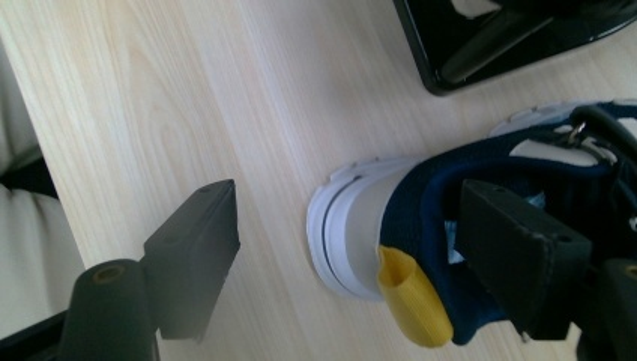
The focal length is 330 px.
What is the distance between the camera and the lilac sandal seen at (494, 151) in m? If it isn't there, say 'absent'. absent
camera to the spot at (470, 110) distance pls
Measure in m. 0.21 meters
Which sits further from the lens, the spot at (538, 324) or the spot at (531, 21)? the spot at (531, 21)
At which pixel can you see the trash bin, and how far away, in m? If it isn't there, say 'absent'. absent
